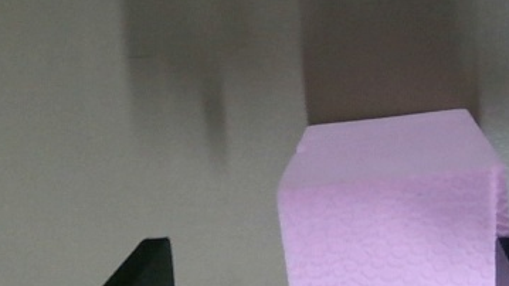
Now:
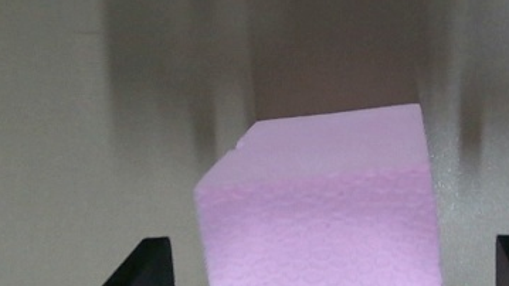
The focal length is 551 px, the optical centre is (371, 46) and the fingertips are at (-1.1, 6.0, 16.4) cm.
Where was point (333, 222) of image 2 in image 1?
[411, 222]
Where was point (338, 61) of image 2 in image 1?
[380, 62]
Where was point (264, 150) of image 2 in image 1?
[332, 153]
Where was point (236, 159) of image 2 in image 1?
[306, 161]
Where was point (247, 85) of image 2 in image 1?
[297, 88]
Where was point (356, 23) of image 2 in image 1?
[394, 24]
